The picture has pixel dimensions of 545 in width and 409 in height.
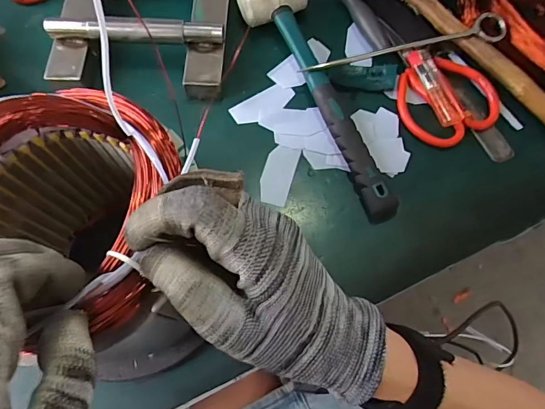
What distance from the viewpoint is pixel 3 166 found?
9.65 inches

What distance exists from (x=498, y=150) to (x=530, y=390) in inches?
8.72

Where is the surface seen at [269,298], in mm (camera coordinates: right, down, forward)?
(-1, 42, 184)

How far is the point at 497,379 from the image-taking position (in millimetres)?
273

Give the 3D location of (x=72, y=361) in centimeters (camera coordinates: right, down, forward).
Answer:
(-7.8, 6.1, 16.0)

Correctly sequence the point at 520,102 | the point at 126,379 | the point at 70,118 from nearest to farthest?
the point at 70,118 < the point at 126,379 < the point at 520,102

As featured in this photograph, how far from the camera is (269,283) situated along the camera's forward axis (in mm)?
182

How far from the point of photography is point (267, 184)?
1.290ft

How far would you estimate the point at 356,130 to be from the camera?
39.1 centimetres

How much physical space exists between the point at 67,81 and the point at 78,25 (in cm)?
5.7

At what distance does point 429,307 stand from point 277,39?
83.0 centimetres

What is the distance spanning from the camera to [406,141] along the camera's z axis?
40.8cm

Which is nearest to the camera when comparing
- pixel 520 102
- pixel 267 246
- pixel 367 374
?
pixel 267 246

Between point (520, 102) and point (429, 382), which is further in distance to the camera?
point (520, 102)

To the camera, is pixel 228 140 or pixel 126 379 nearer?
pixel 126 379

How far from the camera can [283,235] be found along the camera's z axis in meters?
0.191

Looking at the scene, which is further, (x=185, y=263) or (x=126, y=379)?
(x=126, y=379)

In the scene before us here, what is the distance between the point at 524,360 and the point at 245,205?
3.804ft

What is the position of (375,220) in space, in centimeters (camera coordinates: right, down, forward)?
(9.6, 1.5, 37.6)

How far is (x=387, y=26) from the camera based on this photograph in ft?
1.428

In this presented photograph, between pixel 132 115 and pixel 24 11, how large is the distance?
372 mm

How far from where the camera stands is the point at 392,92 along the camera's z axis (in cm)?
41.6

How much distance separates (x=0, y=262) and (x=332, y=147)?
0.307 meters
